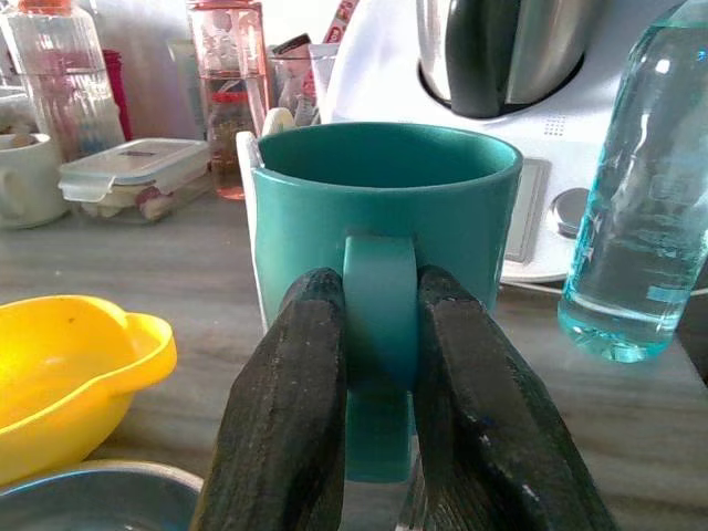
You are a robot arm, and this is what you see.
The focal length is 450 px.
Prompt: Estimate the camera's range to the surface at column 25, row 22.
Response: 18.9 in

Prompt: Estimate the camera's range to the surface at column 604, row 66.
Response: 13.8 in

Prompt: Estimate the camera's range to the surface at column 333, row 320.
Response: 2.8 in

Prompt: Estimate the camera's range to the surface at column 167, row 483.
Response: 6.9 in

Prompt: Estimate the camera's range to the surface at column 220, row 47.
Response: 18.8 in

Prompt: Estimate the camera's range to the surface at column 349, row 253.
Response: 3.6 in

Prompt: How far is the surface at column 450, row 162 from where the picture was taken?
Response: 6.5 in

